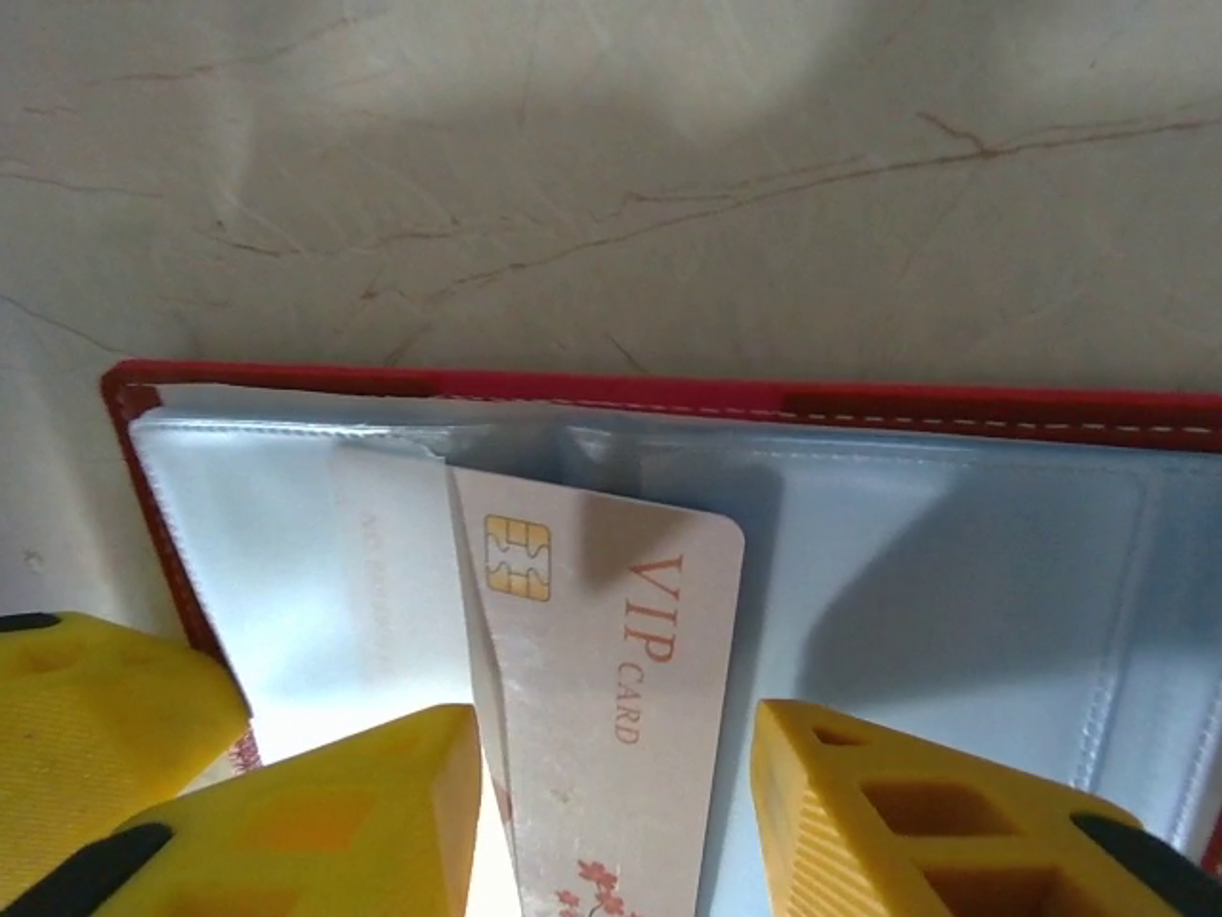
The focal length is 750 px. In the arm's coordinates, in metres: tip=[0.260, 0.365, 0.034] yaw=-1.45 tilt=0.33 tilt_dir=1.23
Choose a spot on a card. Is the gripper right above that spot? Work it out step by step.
Card: at (600, 597)
Where the gripper would land: (631, 705)
Error right in the image ≈ -0.004 m
Error up in the image ≈ 0.017 m
Image right, in the arm's axes = (cos(yaw), sin(yaw)) = (cos(-1.45), sin(-1.45)) = (0.121, -0.993)
Image up, in the arm's axes = (-sin(yaw), cos(yaw)) = (0.993, 0.121)
Move = error right × image right + error up × image up = -0.004 × (0.121, -0.993) + 0.017 × (0.993, 0.121) = (0.016, 0.006) m
Goal = tip + move = (0.260, 0.365) + (0.016, 0.006) = (0.276, 0.371) m
Distance to move = √(0.016² + 0.006²) = 0.017 m
Lined up (within 0.02 m)? 0.017 < 0.02, so yes
